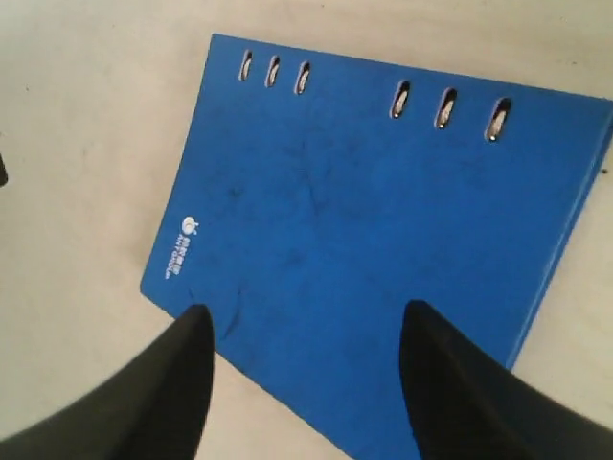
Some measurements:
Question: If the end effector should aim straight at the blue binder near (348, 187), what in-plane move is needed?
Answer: Right 2.0 centimeters, up 1.1 centimeters.

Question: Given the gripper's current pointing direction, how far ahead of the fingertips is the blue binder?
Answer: 9.1 centimeters.

